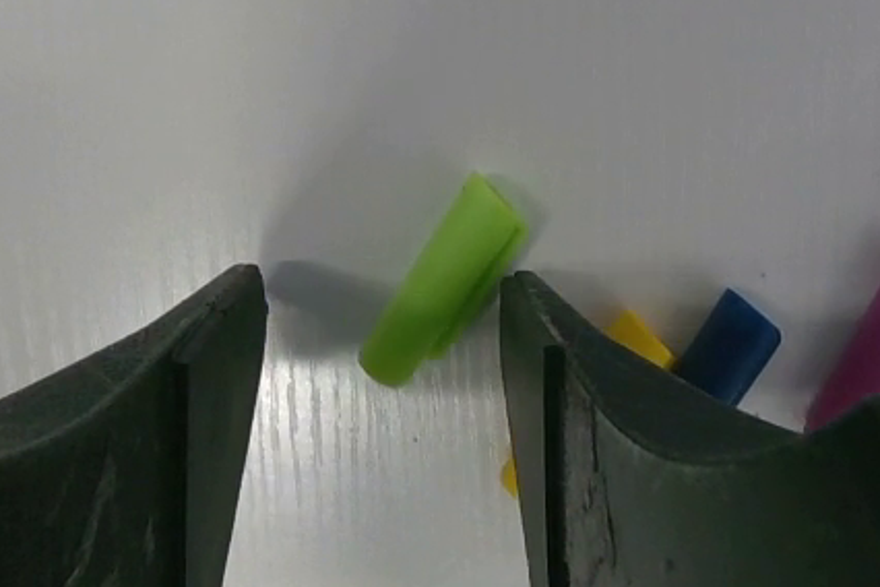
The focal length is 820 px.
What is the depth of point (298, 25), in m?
0.143
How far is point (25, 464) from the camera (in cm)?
6.2
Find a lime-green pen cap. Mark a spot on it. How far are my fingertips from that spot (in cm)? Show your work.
Where the fingertips would meet: pixel (395, 280), depth ~ 14.9 cm
Lime-green pen cap: pixel (445, 280), depth ~ 14.5 cm
Ahead = object depth - fingertip depth = 14.5 - 14.9 = -0.4 cm
Right of the fingertips ~ 0.9 cm
Down from the fingertips ~ -0.1 cm
Total distance = sqrt(ahead**2 + right**2 + down**2) = sqrt((-0.4)**2 + 0.9**2 + (-0.1)**2) = 1.0 cm
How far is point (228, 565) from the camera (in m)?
0.170
